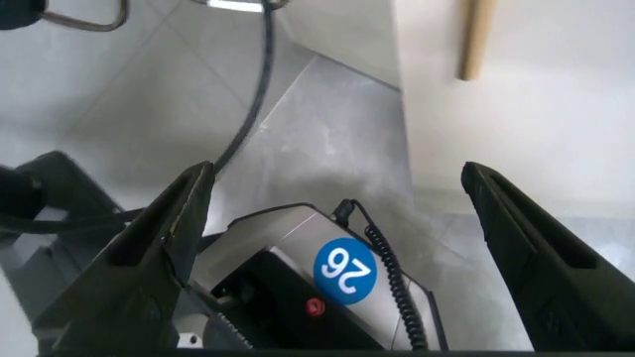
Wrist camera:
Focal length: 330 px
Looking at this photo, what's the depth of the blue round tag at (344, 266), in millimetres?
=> 604 millimetres
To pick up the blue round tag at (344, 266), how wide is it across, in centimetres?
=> 11.5 centimetres
